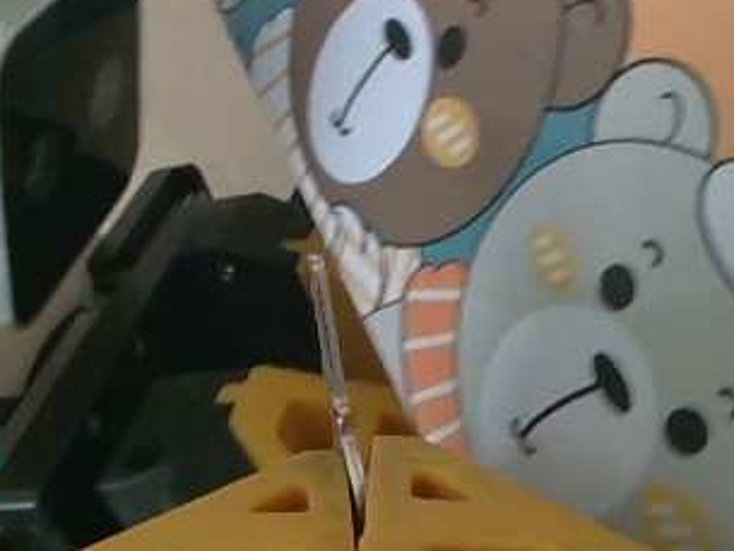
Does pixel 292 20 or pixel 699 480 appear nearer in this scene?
pixel 699 480

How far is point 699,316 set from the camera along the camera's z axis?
8.2cm

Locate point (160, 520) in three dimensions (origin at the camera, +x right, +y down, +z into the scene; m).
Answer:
(-0.017, 0.019, 0.079)

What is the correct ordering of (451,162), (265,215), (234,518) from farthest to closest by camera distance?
(265,215) → (451,162) → (234,518)

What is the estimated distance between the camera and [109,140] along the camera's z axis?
0.436 ft

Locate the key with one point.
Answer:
[328, 350]

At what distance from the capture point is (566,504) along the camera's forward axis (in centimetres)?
9.6

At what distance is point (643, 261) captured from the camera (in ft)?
0.283

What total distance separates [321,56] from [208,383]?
0.050 m

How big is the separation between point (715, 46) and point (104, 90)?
0.082 meters

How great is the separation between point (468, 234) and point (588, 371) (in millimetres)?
21

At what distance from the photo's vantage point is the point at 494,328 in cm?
10.3

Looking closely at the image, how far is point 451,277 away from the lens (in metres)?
0.107

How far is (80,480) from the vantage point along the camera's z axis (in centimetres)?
13.3

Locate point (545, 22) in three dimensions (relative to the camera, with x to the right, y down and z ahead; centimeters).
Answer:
(1.8, -2.5, 9.3)

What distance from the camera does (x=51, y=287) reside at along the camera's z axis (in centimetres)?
12.5

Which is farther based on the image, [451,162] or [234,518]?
[451,162]

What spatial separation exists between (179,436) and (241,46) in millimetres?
58
